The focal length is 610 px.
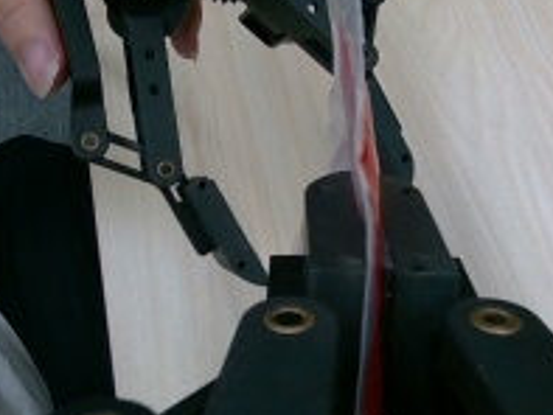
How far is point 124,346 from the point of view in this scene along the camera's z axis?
348 millimetres

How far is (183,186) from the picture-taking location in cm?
18.4

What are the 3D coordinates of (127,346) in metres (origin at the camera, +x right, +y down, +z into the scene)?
(-0.083, 0.077, 0.348)

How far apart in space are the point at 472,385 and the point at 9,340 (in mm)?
411

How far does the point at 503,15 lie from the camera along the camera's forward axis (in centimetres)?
39.7

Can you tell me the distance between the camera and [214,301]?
0.351 m

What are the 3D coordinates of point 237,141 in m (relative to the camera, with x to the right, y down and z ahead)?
(-0.024, -0.042, 0.386)

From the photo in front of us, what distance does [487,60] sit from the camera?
387mm

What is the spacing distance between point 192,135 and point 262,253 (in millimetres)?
92

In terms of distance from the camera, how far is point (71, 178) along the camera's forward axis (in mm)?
476

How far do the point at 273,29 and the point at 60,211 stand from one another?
0.299 metres

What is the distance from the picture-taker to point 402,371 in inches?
3.20

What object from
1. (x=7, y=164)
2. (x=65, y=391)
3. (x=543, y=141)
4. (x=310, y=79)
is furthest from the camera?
(x=7, y=164)

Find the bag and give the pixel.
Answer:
[349, 116]

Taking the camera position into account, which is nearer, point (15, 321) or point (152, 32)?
point (152, 32)

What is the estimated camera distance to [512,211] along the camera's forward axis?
1.148ft

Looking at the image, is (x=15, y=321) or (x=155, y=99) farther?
(x=15, y=321)

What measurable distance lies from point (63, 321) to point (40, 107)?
80.1cm
